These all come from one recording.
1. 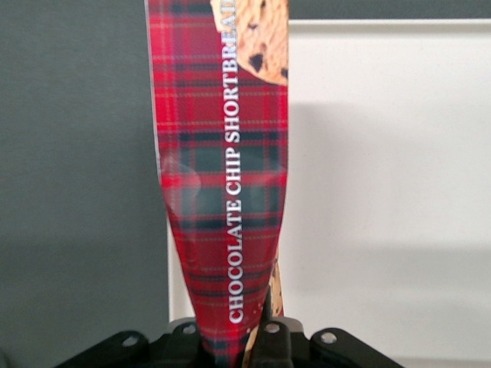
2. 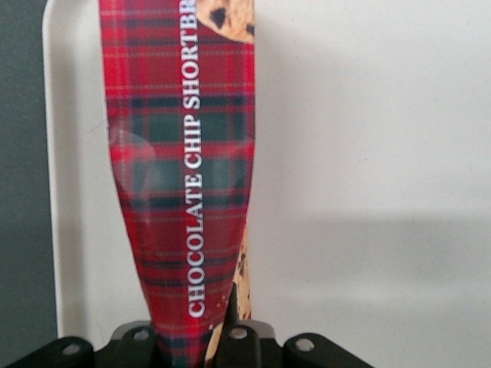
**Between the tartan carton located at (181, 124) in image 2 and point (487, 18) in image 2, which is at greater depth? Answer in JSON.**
{"value": "point (487, 18) in image 2"}

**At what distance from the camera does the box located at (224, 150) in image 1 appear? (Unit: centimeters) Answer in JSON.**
{"value_cm": 10.4}

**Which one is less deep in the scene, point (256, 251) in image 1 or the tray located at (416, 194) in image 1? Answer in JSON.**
{"value": "point (256, 251) in image 1"}

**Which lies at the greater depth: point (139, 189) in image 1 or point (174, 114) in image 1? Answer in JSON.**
{"value": "point (139, 189) in image 1"}

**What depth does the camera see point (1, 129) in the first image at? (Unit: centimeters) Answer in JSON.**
{"value_cm": 28.0}

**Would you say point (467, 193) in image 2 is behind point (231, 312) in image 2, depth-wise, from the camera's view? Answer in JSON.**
{"value": true}

